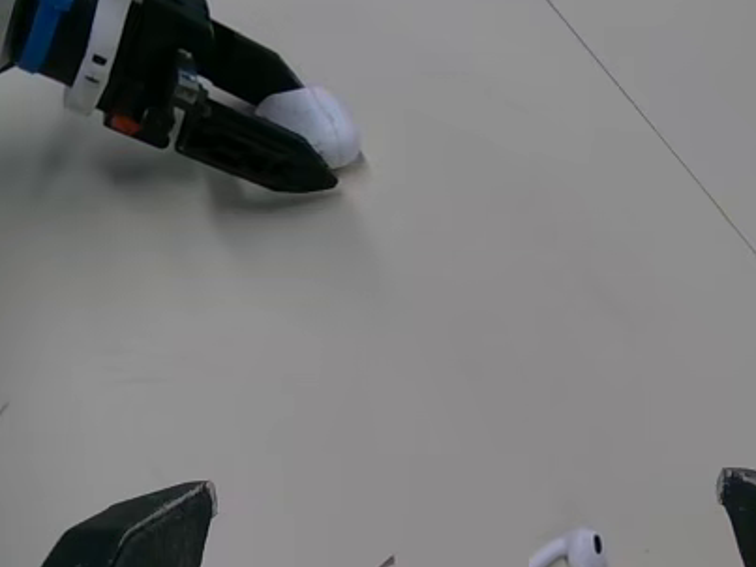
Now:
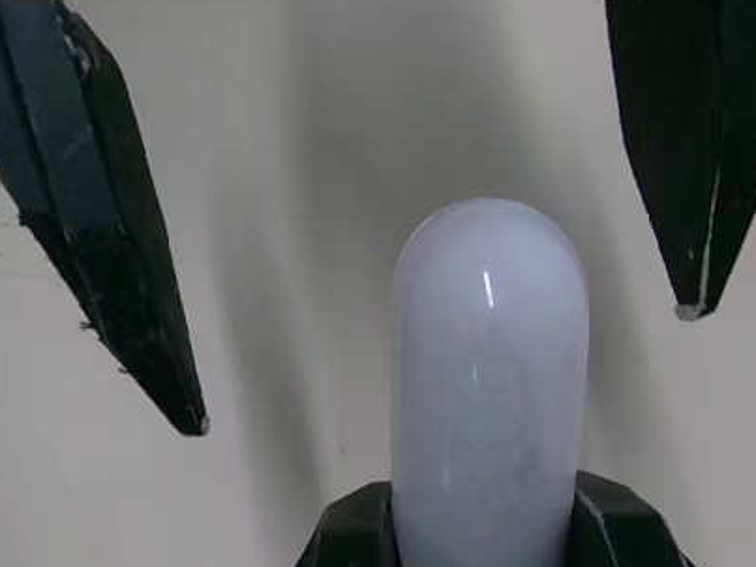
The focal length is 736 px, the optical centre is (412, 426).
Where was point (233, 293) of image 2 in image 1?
[263, 358]
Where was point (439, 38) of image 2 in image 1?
[369, 201]
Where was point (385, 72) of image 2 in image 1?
[338, 224]
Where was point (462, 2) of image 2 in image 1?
[380, 181]
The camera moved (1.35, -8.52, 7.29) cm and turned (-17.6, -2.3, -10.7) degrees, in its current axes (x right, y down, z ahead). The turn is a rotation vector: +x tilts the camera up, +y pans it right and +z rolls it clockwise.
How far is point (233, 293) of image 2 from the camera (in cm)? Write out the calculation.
Same point in image 1: (263, 358)
Lens distortion: small
Corrected for the turn = (263, 358) rotated by (17.6, 2.3, 10.7) degrees = (321, 91)
Parallax in y = 91 − 293 = -202 px
Pixels from centre = 91 − 426 = -335 px
Depth = (focal length × move down − pixels from centre × move ahead) ÷ parallax = (736 × (-8.52) − (-335) × 7.29) ÷ (-202) = (-6270.72 − (-2442.15)) ÷ (-202) = -3828.57 ÷ (-202) = 19.0 cm
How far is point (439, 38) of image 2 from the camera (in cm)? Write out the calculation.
Same point in image 1: (369, 201)
Lens distortion: small
Corrected for the turn = (369, 201) rotated by (17.6, 2.3, 10.7) degrees = (467, -82)
Parallax in y = -82 − 38 = -120 px
Pixels from centre = -82 − 426 = -508 px
Depth = (focal length × move down − pixels from centre × move ahead) ÷ parallax = (736 × (-8.52) − (-508) × 7.29) ÷ (-120) = (-6270.72 − (-3703.32)) ÷ (-120) = -2567.4 ÷ (-120) = 21.4 cm
